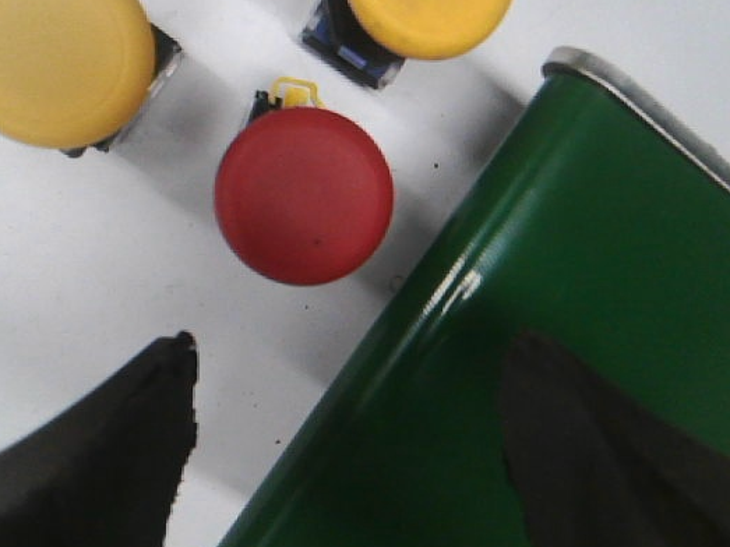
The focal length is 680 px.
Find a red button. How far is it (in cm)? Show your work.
Pixel: (303, 184)
Edges: (215, 196), (392, 196)
Size in the image = 392 − 215 = 177 px
True size ≈ 3.7 cm
Depth = focal length × true size ÷ size in the image = 680 × 3.7 ÷ 177 = 14.2 cm
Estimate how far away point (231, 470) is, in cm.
22.7
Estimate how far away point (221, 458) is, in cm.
22.6
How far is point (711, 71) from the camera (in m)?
0.243
